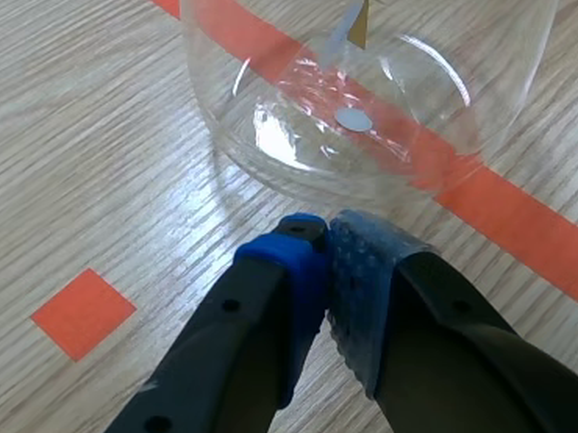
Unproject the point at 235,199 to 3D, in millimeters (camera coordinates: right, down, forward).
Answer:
(-16, -5, 178)

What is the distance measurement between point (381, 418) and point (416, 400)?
0.048 metres

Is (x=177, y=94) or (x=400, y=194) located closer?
(x=400, y=194)

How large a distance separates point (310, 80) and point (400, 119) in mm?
33

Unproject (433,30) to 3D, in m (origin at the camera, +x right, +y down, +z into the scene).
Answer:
(0.050, -0.065, 0.214)

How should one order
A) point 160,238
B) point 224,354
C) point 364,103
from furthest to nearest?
1. point 364,103
2. point 160,238
3. point 224,354

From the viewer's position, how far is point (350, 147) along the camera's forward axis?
0.186 metres

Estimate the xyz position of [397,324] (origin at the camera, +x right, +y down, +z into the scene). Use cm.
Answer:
(1.8, 1.8, 10.1)

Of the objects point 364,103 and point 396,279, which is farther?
point 364,103

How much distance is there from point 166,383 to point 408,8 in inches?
7.23

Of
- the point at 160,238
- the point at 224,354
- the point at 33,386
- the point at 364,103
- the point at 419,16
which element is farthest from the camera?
the point at 419,16

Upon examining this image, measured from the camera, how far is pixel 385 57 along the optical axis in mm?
205

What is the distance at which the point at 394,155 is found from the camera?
0.183 meters

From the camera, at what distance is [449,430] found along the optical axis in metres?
0.088

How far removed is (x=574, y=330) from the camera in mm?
152

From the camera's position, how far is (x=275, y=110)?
19.4 cm

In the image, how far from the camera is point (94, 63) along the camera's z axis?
21.2 centimetres

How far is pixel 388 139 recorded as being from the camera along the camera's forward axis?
18.6 centimetres

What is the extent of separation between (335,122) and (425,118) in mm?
28

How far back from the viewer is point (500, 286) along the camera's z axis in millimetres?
159

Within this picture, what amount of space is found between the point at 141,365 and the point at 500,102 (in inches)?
5.24

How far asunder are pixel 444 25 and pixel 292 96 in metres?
0.062

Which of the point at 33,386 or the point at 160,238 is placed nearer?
the point at 33,386
